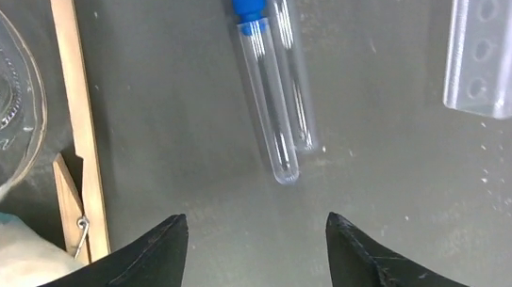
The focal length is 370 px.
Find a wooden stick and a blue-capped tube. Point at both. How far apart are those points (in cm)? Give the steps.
Wooden stick: pixel (83, 134), depth: about 14.4 cm
Blue-capped tube: pixel (249, 1), depth: about 14.5 cm
Gap across the image: about 8.4 cm
Depth gap = 14.5 - 14.4 = 0.1 cm
Distance = sqrt(gap across the image^2 + depth gap^2) = sqrt(8.4^2 + 0.1^2) = 8.4 cm
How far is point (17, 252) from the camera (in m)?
0.137
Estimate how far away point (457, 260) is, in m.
0.241
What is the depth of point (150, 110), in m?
0.159
